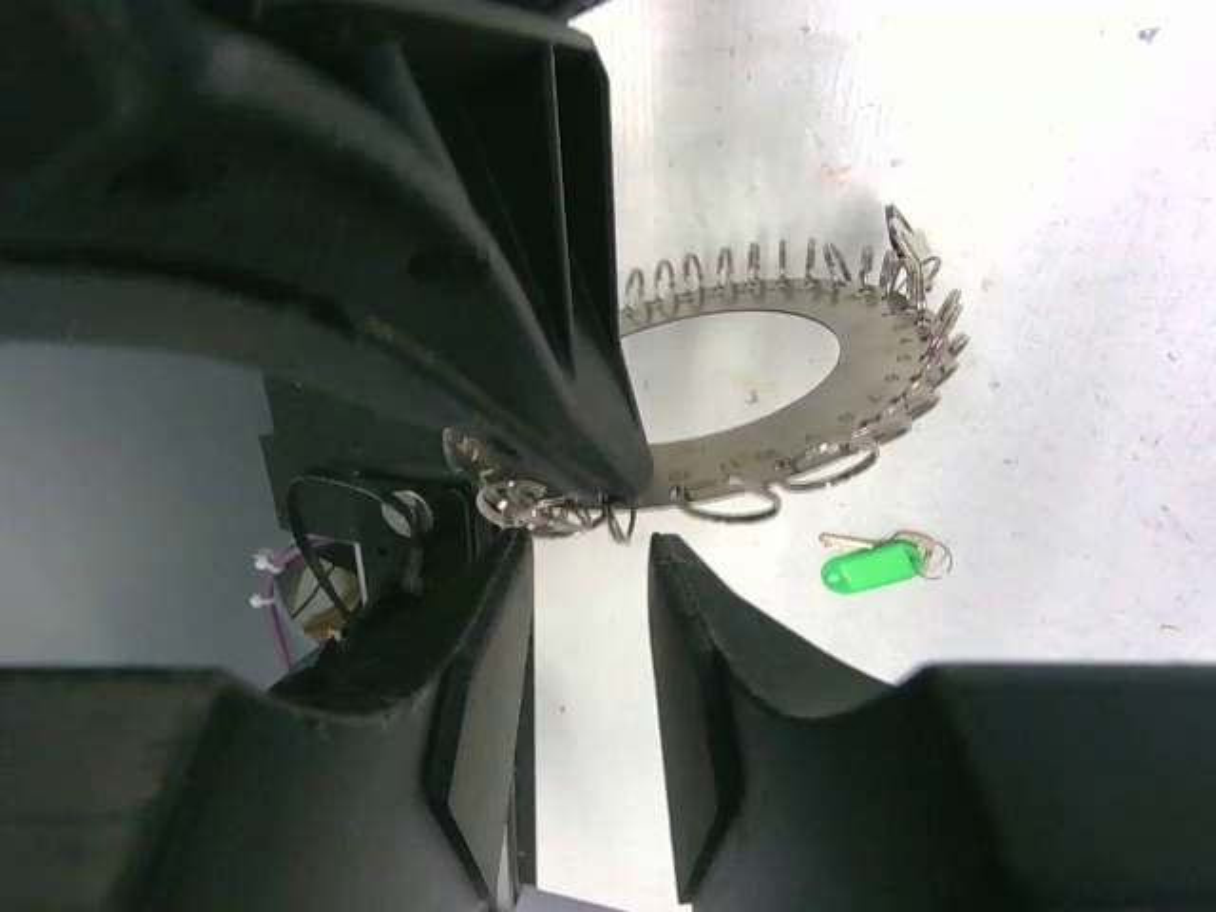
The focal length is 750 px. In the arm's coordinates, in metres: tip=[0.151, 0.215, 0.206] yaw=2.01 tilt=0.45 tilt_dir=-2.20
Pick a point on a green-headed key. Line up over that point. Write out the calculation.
Green-headed key: at (871, 563)
Where the gripper would land: (701, 290)
Offset right in the image ≈ 0.090 m
Offset up in the image ≈ -0.128 m
Image right, in the arm's axes = (cos(yaw), sin(yaw)) = (cos(2.01), sin(2.01)) = (-0.425, 0.905)
Image up, in the arm's axes = (-sin(yaw), cos(yaw)) = (-0.905, -0.425)
Move = offset right × image right + offset up × image up = 0.090 × (-0.425, 0.905) + (-0.128) × (-0.905, -0.425) = (0.078, 0.136) m
New position = tip + move = (0.151, 0.215) + (0.078, 0.136) = (0.229, 0.351) m
Length of the move = √(0.078² + 0.136²) = 0.157 m
Lined up before moving (within 0.02 m)? 0.157 ≥ 0.02, so no
